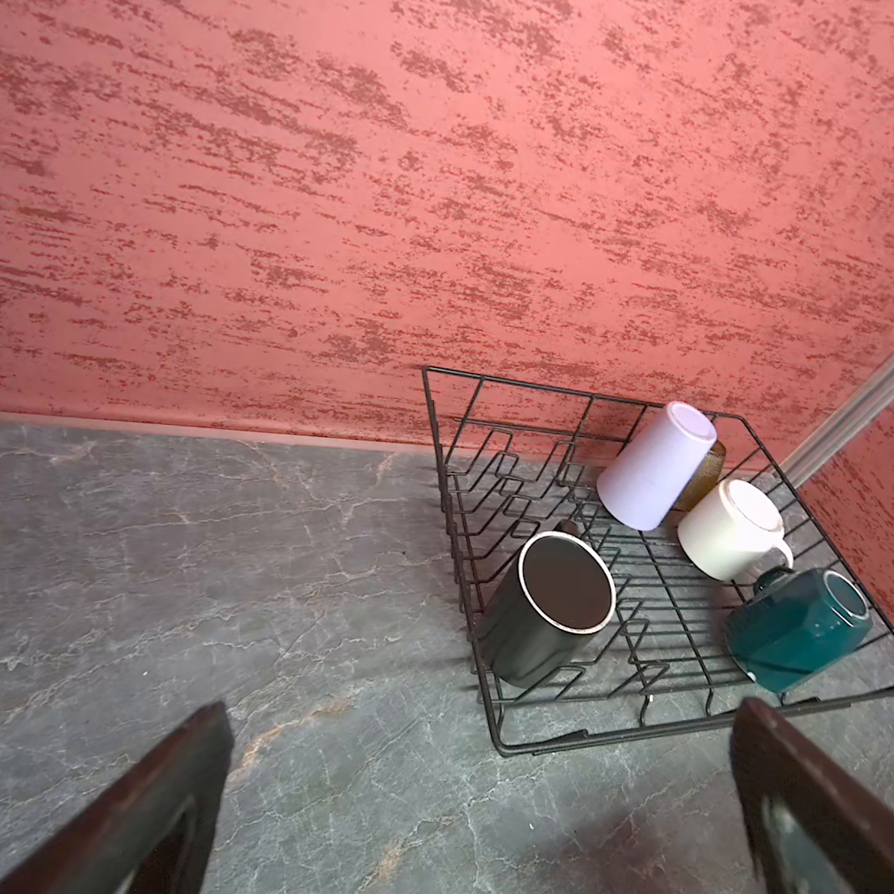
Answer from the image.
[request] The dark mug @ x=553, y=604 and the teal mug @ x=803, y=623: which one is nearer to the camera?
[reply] The dark mug is closer.
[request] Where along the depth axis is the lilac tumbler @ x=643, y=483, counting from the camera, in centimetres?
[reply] Close to 56.6 cm.
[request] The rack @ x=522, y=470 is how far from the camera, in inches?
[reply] Around 25.0 in.
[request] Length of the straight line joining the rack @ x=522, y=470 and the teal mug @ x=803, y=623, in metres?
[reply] I'd say 0.321 m.
